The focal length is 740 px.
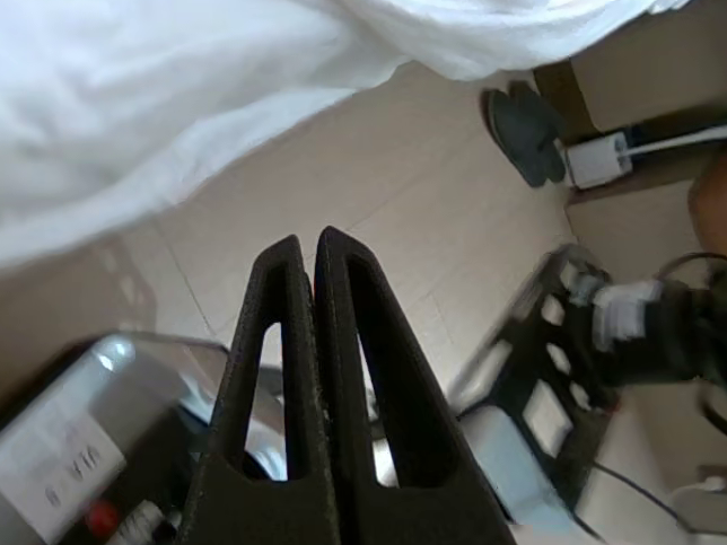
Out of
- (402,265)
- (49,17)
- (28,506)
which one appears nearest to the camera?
(49,17)

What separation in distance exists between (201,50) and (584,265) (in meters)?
0.393

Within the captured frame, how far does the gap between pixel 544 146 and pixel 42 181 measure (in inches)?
64.47

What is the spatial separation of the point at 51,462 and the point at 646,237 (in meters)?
1.606

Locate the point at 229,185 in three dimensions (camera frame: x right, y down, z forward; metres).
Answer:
(-0.211, -0.137, 1.142)

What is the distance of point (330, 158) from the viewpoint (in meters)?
1.328

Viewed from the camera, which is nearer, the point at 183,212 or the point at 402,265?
the point at 183,212

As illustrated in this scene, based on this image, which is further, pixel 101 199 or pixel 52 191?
pixel 101 199

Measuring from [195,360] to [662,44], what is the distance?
1.534 m

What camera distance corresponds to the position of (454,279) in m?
1.596

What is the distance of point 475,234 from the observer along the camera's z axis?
5.513 ft

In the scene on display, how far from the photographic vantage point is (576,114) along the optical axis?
6.574 feet

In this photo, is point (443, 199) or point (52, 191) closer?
point (52, 191)

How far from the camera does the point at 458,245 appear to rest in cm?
162.6

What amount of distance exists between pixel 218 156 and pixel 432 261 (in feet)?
2.914

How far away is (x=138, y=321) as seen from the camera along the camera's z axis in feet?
3.222

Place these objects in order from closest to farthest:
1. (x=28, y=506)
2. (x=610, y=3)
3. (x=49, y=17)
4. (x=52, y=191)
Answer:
(x=49, y=17) < (x=52, y=191) < (x=28, y=506) < (x=610, y=3)

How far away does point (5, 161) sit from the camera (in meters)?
0.357

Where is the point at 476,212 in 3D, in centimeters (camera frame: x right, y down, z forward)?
(24.3, -13.2, 169.9)

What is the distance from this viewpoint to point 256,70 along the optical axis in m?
0.506

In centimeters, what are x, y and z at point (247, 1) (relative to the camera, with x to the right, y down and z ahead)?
(-6.8, -15.8, 42.8)

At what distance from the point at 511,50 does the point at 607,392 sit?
0.307m

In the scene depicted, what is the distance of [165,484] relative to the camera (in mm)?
667
